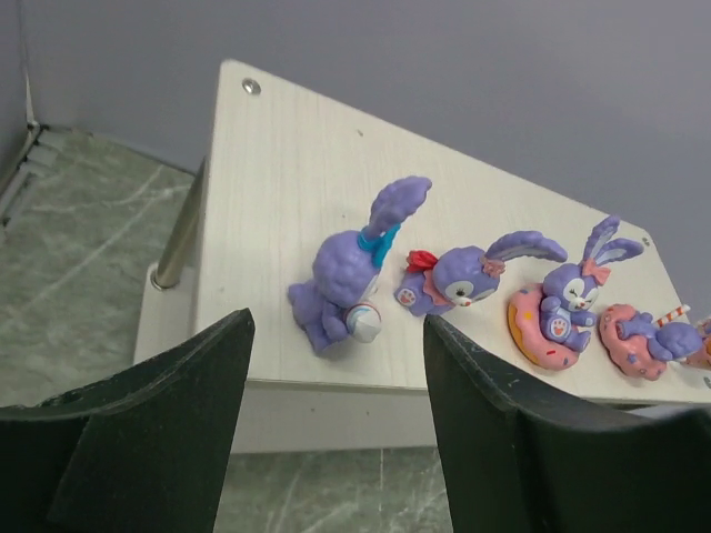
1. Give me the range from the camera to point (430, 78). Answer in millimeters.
Roughly 477 mm
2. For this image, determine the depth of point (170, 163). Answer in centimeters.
Roughly 61.7 cm
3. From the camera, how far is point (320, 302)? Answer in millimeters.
Roughly 197 mm
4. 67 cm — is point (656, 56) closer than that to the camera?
Yes
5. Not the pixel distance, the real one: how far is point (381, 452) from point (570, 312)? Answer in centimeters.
Roughly 39.2 cm
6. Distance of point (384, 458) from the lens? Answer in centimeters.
Roughly 59.4 cm
